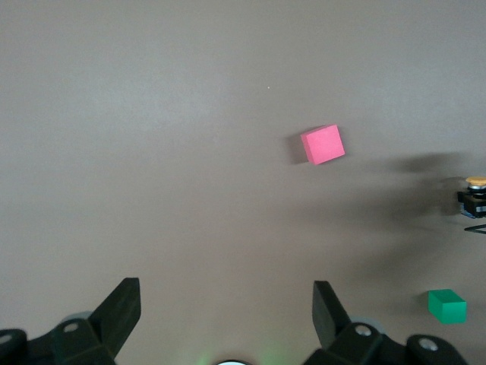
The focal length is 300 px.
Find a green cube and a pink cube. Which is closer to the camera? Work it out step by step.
Green cube: pixel (448, 306), depth ≈ 61.5 cm
Pink cube: pixel (323, 144), depth ≈ 55.3 cm
Comparison: 55.3 < 61.5
Closer: pink cube
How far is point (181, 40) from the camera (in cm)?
57.6
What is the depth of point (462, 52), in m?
0.569
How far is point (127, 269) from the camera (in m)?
0.668
